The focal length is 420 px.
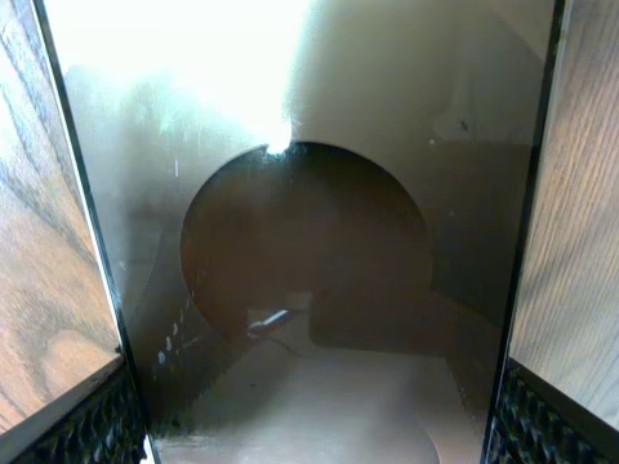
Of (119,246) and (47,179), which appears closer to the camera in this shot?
(119,246)

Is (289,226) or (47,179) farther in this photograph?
(47,179)

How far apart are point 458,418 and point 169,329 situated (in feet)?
0.20

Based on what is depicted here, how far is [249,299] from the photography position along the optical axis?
0.08m

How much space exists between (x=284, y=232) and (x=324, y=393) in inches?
1.38

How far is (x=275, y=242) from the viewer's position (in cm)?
7.6

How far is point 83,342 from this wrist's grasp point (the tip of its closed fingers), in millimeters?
191

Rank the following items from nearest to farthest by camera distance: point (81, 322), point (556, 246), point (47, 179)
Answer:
point (47, 179) → point (81, 322) → point (556, 246)

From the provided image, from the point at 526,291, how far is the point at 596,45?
7.21 inches

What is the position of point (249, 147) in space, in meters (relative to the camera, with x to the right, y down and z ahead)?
(-0.010, -0.014, 0.071)

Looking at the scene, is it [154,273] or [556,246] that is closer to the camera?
[154,273]

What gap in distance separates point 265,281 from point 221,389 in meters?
0.03

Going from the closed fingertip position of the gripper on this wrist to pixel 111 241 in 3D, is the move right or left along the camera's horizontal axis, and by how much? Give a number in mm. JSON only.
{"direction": "left", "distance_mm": 39}

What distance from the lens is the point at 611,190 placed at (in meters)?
0.27

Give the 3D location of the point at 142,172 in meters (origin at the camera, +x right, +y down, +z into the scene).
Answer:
(-0.029, -0.010, 0.073)

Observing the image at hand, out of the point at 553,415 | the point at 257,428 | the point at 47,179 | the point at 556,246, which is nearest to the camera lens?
the point at 553,415

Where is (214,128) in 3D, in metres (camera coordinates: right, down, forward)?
(-0.016, -0.017, 0.070)

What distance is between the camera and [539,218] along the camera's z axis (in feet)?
0.89

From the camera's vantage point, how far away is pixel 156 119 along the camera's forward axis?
2.77 inches

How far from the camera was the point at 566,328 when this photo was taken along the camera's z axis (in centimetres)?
37.4

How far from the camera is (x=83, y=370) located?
0.814 feet

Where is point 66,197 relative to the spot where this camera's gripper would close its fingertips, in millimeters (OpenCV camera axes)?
(-107, -49, 88)

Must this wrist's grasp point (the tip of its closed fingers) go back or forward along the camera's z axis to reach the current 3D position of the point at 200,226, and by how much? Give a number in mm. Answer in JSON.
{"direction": "back", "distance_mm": 20}

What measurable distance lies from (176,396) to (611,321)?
0.45 metres

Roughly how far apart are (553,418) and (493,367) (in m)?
0.01

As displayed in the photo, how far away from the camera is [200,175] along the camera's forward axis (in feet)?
0.24

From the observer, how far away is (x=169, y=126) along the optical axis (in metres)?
0.07
